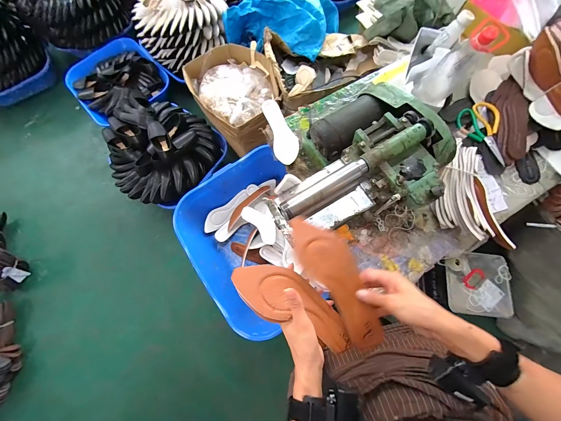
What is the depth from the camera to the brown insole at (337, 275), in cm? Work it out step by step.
Edge pixels: (298, 218), (363, 349)
True span across the view ≈ 23.6 cm
Apparent span = √((363 − 298)² + (349 − 218)²) = 146 px
Focal length ≈ 240 px
Depth = focal length × true span / apparent span = 240 × 23.6 / 146 = 38.8 cm
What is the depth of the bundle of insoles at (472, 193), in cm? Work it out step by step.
Edge pixels: (458, 138), (501, 246)
True span across the view ≈ 30.6 cm
Apparent span = √((501 − 458)² + (246 − 138)²) = 116 px
Depth = focal length × true span / apparent span = 240 × 30.6 / 116 = 63.3 cm
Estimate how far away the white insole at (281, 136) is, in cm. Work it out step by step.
Edge pixels: (271, 99), (290, 165)
True span across the view ≈ 21.8 cm
Apparent span = √((290 − 271)² + (165 − 99)²) = 69 px
Depth = focal length × true span / apparent span = 240 × 21.8 / 69 = 75.8 cm
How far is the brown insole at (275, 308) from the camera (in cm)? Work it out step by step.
Edge pixels: (231, 279), (347, 333)
True span across the view ≈ 19.7 cm
Apparent span = √((347 − 231)² + (333 − 279)²) = 128 px
Depth = focal length × true span / apparent span = 240 × 19.7 / 128 = 36.9 cm
